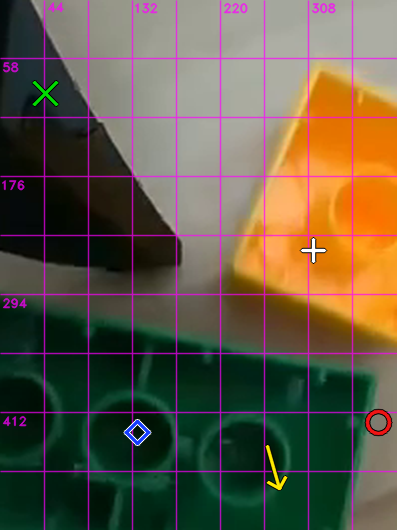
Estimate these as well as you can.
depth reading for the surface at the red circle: 4.1 in
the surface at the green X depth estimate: 2.6 in
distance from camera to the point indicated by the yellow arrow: 3.4 in
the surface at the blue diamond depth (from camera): 3.4 in
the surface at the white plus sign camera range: 4.0 in
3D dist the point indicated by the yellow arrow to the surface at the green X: 2.3 in
